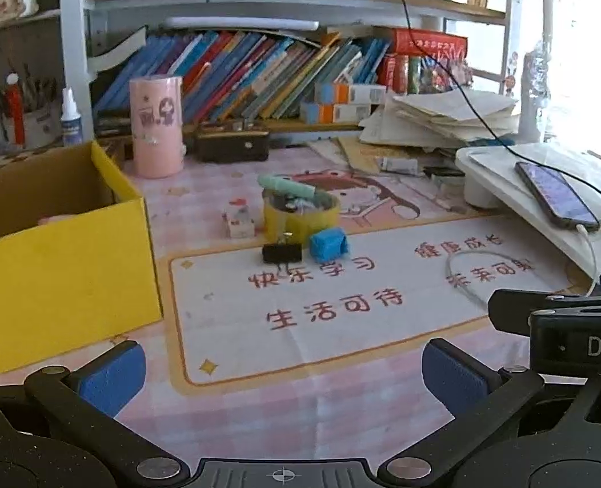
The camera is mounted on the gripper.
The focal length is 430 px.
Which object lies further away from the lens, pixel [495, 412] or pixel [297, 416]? pixel [297, 416]
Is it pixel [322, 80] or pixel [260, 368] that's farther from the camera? pixel [322, 80]
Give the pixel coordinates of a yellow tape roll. [300, 220]
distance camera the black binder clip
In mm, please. 446
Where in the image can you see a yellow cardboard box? [15, 280]
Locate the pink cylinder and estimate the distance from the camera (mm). [157, 126], 616 mm
